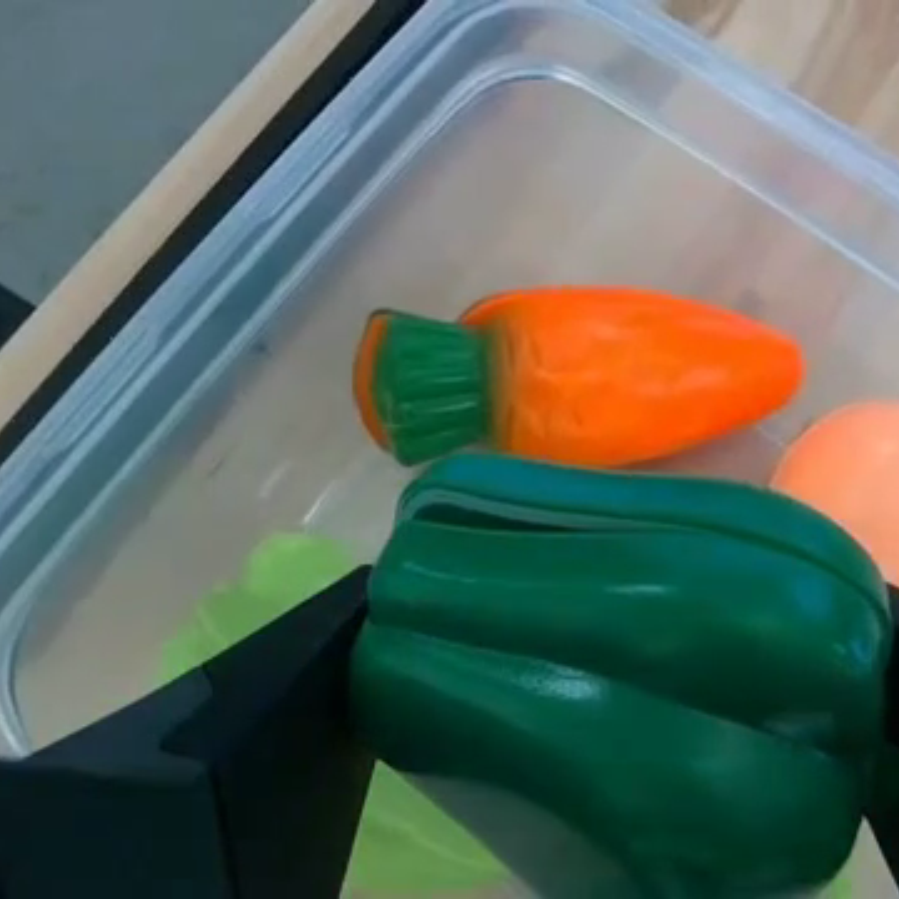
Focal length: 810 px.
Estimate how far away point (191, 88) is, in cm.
114.6
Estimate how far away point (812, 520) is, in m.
0.08
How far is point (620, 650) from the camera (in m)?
0.07
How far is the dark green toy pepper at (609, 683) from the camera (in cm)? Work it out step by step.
Real span ~ 5.2 cm
Endpoints: (354, 654), (882, 714)
Span in the image = sqrt((882 - 354)**2 + (714 - 654)**2) = 531 px
Depth = focal length * real span / span in the image = 810 * 5.2 / 531 = 7.9 cm
